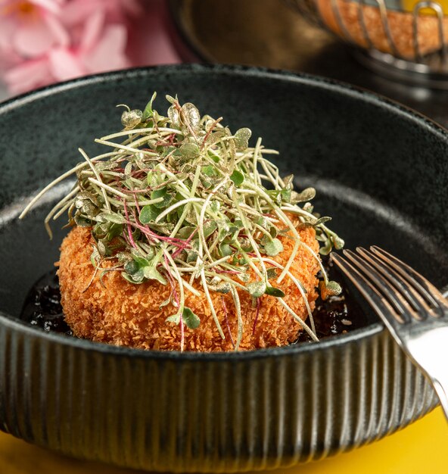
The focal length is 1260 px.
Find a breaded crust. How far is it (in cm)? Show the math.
Position in the image: (146, 297)
Opposite edges: (62, 300), (312, 309)
Size in pixels = sqrt((312 - 62)^2 + (309 - 300)^2) = 250 px
Real size: about 7.1 cm
Depth = focal length * real size / size in pixels = 1260 * 7.1 / 250 = 35.8 cm
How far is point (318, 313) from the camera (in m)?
0.384
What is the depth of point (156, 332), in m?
0.354
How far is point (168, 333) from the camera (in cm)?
35.2
